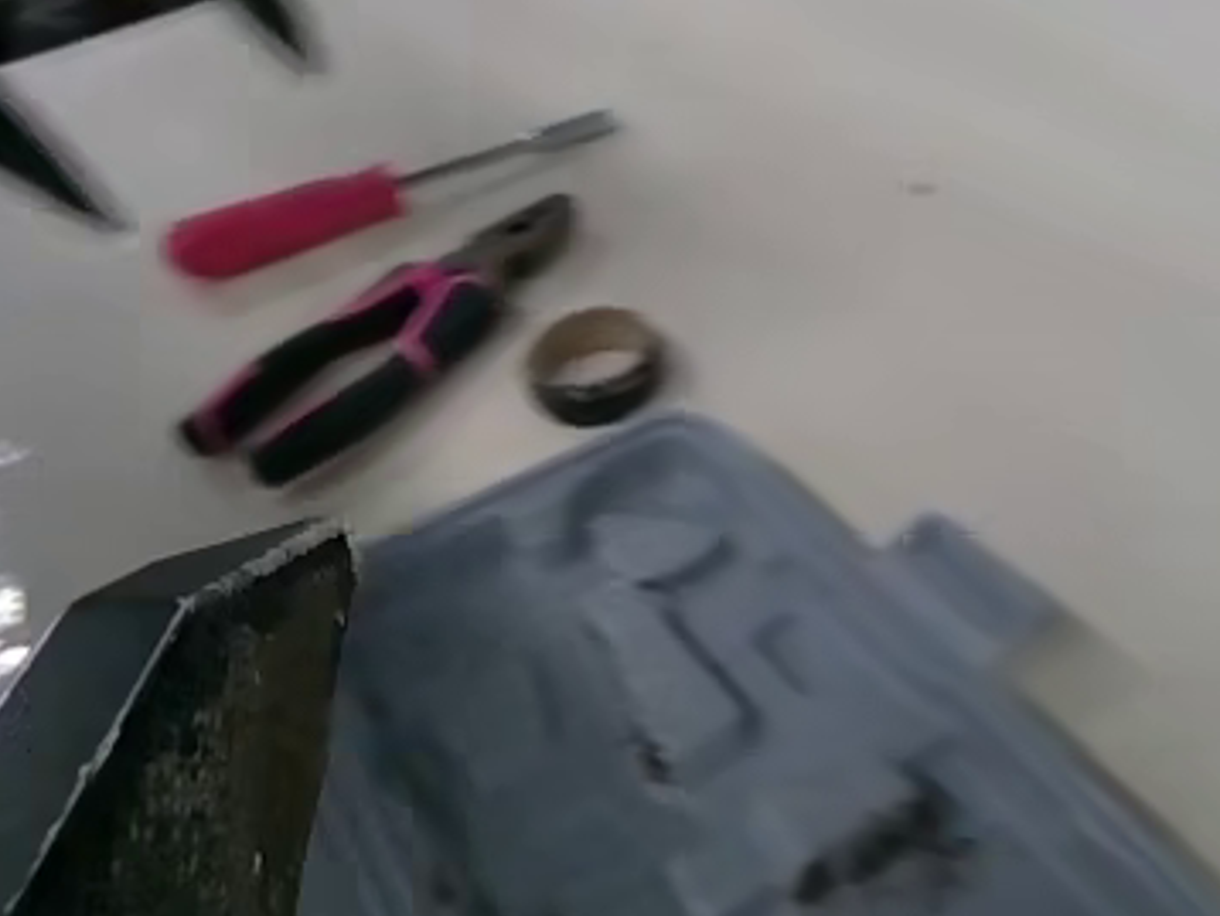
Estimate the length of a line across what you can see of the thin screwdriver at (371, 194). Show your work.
True size ≈ 17.0 cm
Opposite edges: (170, 261), (613, 114)
Apparent size = √((613 − 170)² + (261 − 114)²) = 467 px
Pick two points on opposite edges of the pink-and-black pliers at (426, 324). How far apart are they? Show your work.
True size ≈ 13.4 cm
Opposite edges: (227, 452), (571, 232)
Apparent size = √((571 − 227)² + (452 − 232)²) = 408 px
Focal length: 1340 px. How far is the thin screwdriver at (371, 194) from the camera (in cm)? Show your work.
Depth = focal length × true size ÷ apparent size = 1340 × 17.0 ÷ 467 = 48.8 cm
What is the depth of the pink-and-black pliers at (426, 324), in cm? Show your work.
Depth = focal length × true size ÷ apparent size = 1340 × 13.4 ÷ 408 = 44.0 cm
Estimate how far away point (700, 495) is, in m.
0.33
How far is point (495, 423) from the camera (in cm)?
38.6
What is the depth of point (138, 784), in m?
0.07
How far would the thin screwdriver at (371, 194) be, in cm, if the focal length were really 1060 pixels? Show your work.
Depth = focal length × true size ÷ apparent size = 1060 × 17.0 ÷ 467 = 38.6 cm
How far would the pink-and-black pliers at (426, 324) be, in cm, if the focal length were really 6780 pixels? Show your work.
Depth = focal length × true size ÷ apparent size = 6780 × 13.4 ÷ 408 = 222.7 cm
